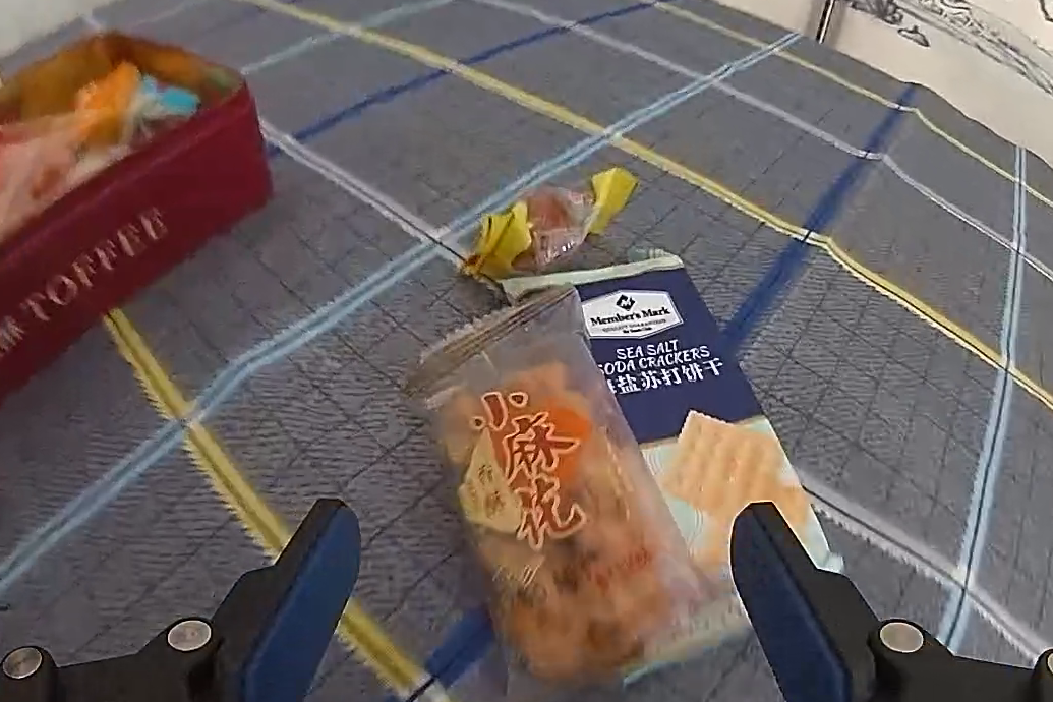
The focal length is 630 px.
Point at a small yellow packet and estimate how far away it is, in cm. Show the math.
Pixel: (526, 238)
Endpoints: (532, 191), (565, 254)
Apparent size = sqrt((565 - 532)^2 + (254 - 191)^2) = 71 px
Real size: about 2.2 cm
Depth = focal length * real size / apparent size = 630 * 2.2 / 71 = 19.5 cm
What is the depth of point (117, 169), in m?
0.165
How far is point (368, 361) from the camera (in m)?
0.183
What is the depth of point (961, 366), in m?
0.201
